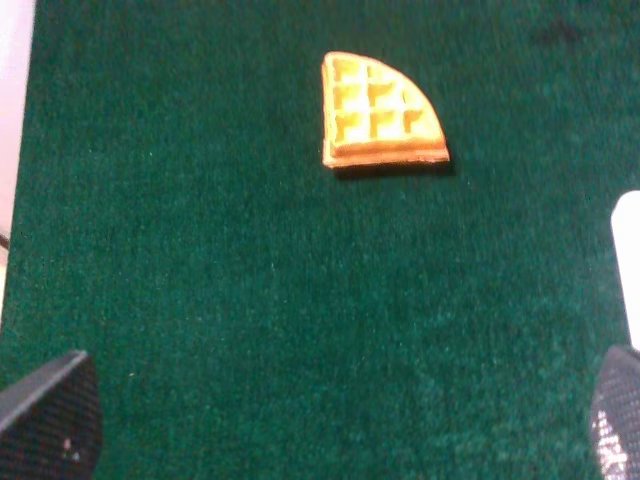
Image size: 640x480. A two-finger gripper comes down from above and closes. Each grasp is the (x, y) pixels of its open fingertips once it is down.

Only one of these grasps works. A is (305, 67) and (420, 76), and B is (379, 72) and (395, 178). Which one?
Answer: B

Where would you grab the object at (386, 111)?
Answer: [[315, 117], [440, 121]]

